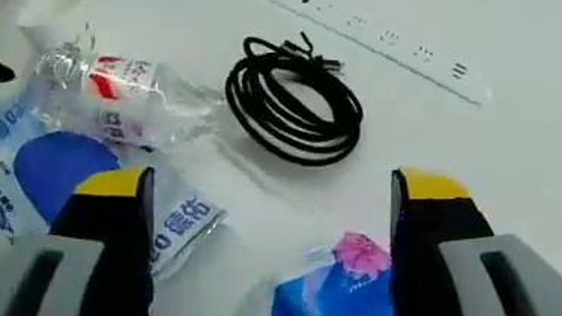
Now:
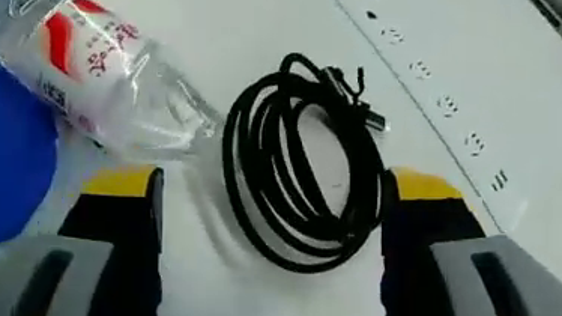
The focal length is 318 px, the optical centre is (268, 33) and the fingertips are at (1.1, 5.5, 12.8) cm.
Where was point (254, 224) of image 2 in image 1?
[274, 144]
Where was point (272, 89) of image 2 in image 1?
[246, 69]
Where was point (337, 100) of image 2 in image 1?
[296, 60]
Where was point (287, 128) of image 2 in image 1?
[267, 81]
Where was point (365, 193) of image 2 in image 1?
[344, 103]
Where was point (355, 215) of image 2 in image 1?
[343, 117]
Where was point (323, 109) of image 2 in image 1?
[290, 69]
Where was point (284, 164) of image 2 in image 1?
[276, 104]
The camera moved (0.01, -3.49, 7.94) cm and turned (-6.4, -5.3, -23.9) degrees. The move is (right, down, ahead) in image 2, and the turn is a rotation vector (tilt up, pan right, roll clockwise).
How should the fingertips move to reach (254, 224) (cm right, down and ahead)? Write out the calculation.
Match in image 1: (274, 144)
Lens distortion: too large to triangulate
Estimated depth ~ 13.9 cm
Right of the camera ~ -0.7 cm
Down from the camera ~ 9.6 cm
From the fingertips = (right, down, depth) - fingertips = (-0.7, 9.6, 13.9) - (1.1, 5.5, 12.8) = (-1.8, 4.1, 1.1) cm
If I closed now, would that point be between the fingertips? no
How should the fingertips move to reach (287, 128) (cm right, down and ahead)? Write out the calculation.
Match in image 1: (267, 81)
Lens distortion: small
Corrected for the turn = (267, 81) rotated by (6.4, 5.3, 23.9) degrees = (284, 48)
Disparity in y = 48 - 128 = -80 px
Pixels from centre = 48 - 33 = 15 px
Depth = (focal length * move down - pixels from centre * move ahead) / disparity = (318 * (-3.49) - 15 * 7.94) / (-80) = (-1109.82 - 119.1) / (-80) = -1228.92 / (-80) = 15.4 cm
Right of the camera ~ 1.0 cm
Down from the camera ~ 4.8 cm
From the fingertips = (right, down, depth) - fingertips = (1.0, 4.8, 15.4) - (1.1, 5.5, 12.8) = (-0.1, -0.7, 2.6) cm
If I closed now, would that point be between the fingertips? no
